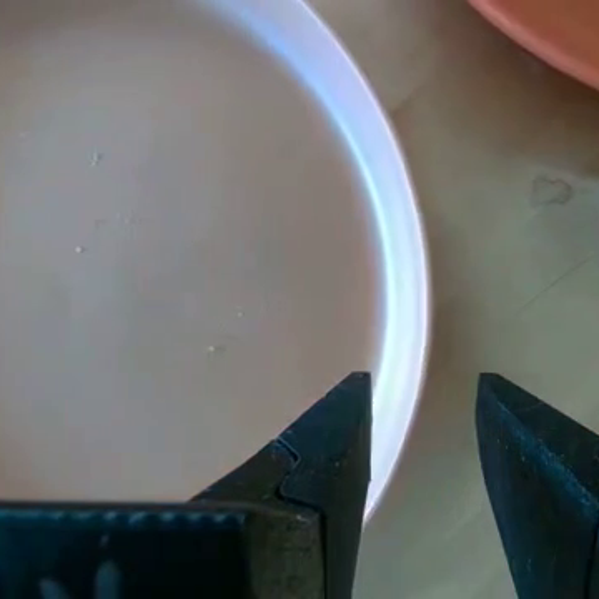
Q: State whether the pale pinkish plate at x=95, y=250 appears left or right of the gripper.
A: left
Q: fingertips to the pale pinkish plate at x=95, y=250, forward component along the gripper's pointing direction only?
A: 4 centimetres
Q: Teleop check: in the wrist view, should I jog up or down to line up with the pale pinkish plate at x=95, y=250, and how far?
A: 2 centimetres up
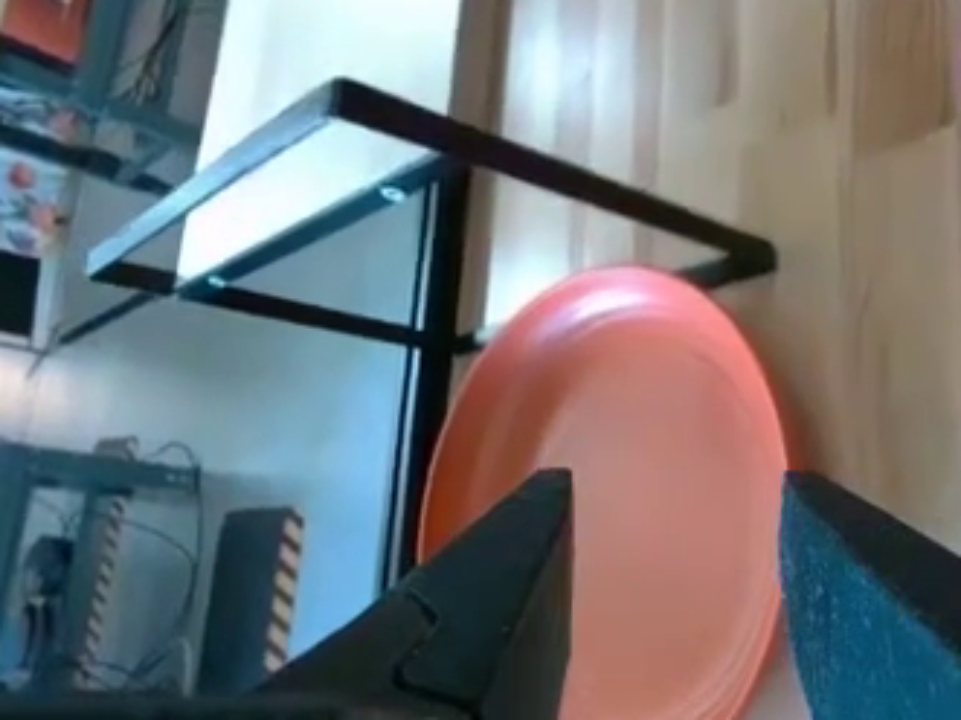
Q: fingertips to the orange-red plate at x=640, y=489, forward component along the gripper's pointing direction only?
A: 23 centimetres
